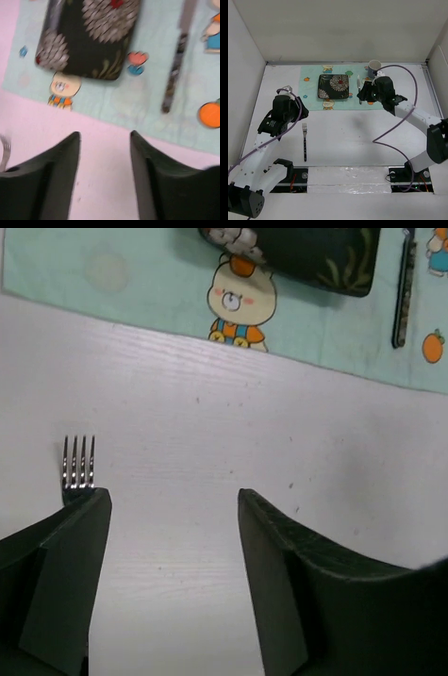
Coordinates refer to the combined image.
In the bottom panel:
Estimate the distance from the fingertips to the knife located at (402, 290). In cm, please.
Distance from the claw tips to the knife located at (402, 290) is estimated at 40.0 centimetres.
